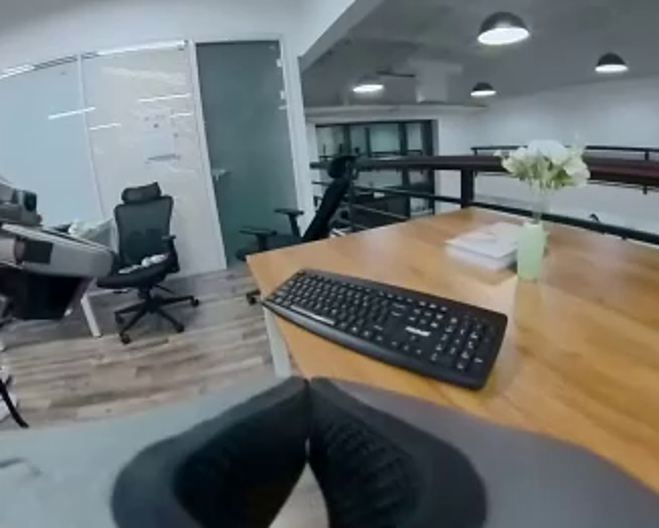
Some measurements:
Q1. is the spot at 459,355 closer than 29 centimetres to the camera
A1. Nope.

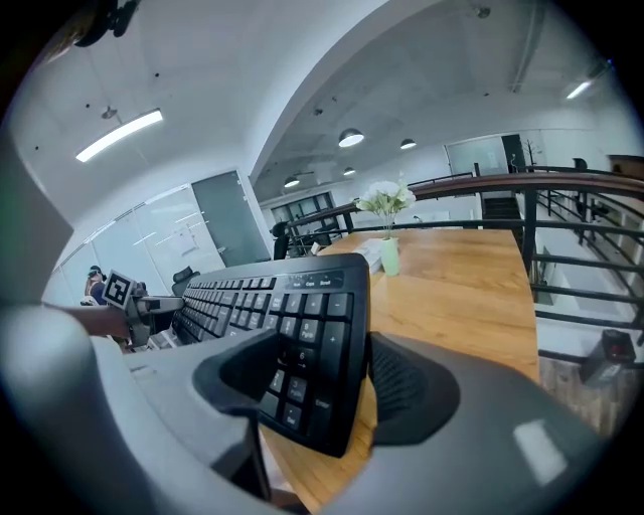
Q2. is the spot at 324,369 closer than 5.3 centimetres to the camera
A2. Nope.

